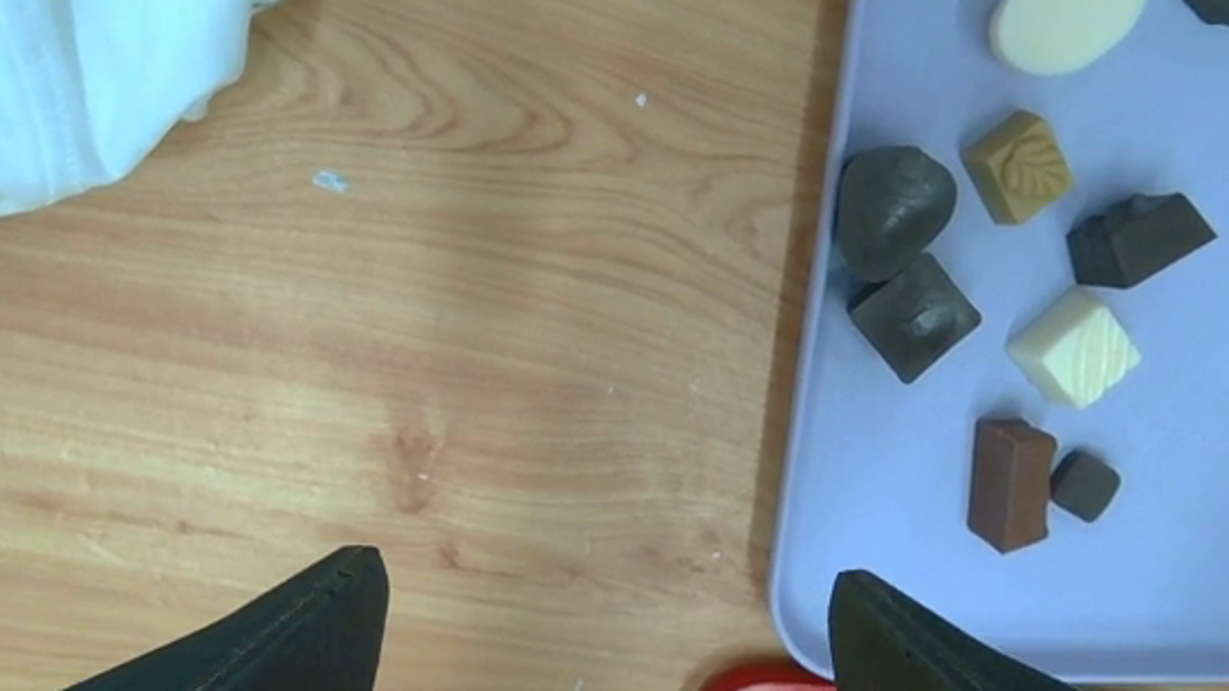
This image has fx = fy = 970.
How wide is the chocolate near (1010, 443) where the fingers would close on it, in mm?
about 21 millimetres
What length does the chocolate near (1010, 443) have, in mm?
about 39 millimetres
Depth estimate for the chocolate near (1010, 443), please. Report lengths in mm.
about 276 millimetres
